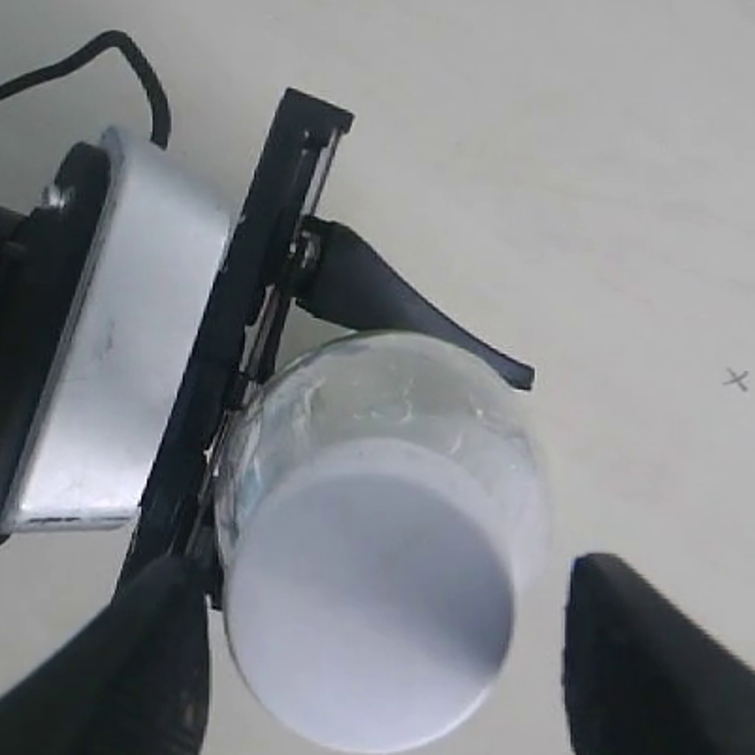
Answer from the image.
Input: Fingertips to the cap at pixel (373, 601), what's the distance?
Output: 0.005 m
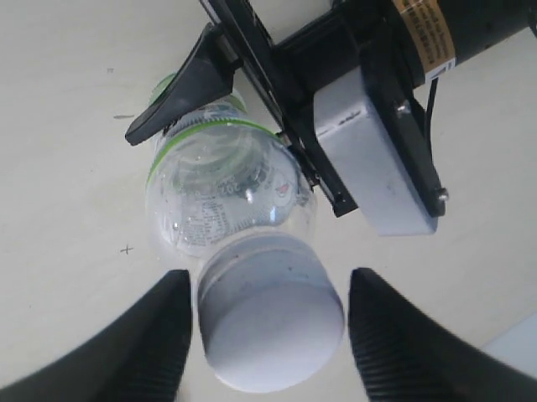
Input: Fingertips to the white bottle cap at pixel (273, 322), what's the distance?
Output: 0.009 m
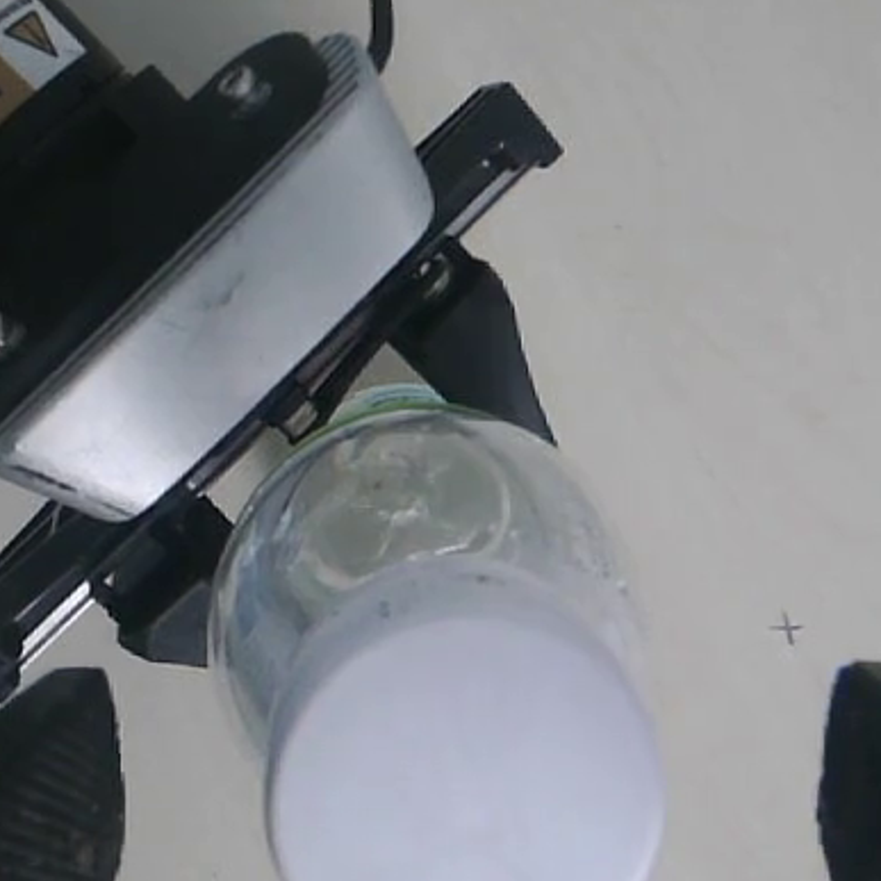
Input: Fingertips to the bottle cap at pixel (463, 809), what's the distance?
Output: 0.009 m
